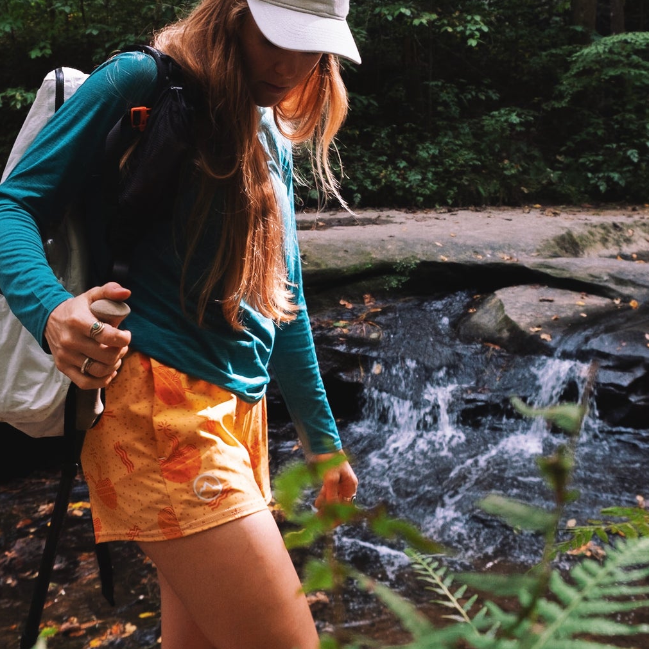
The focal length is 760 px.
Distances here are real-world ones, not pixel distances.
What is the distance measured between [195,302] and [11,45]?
1017 cm

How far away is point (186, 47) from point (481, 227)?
739 centimetres

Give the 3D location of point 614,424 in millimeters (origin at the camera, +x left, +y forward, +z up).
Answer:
(-2227, 5934, -766)

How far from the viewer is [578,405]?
16.3 inches

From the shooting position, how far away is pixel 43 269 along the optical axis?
157 cm

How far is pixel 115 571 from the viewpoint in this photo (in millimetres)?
4432

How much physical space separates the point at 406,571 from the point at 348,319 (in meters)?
2.90

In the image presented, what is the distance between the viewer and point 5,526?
4984 millimetres

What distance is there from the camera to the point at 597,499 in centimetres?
508

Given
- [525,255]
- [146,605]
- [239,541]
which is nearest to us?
[239,541]

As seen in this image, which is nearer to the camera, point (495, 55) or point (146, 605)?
point (146, 605)

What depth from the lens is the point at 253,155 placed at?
1867mm

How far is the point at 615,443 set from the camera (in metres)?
5.77

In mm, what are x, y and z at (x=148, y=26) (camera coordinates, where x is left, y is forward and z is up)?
(2434, 10256, 4123)

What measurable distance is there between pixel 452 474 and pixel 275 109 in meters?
4.03

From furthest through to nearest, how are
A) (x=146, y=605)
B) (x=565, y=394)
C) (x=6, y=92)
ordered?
(x=6, y=92) > (x=565, y=394) > (x=146, y=605)

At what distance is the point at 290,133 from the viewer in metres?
2.15

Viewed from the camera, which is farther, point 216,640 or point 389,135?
point 389,135

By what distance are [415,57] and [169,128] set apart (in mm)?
11103

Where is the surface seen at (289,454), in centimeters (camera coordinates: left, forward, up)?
(28, 596, -102)

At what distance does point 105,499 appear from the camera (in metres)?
1.80

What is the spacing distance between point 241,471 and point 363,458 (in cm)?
419

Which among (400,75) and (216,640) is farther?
(400,75)
